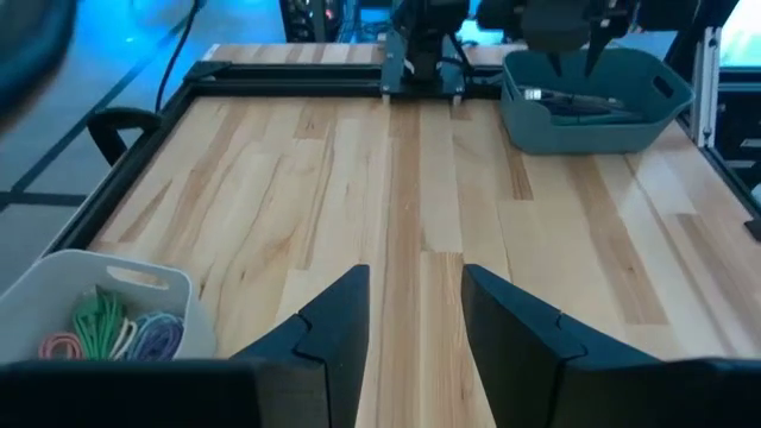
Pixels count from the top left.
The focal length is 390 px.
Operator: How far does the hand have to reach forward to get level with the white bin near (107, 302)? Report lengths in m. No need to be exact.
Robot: 0.19 meters.
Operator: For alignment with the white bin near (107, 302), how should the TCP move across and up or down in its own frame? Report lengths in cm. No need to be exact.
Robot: 25 centimeters to the left and 13 centimeters down.
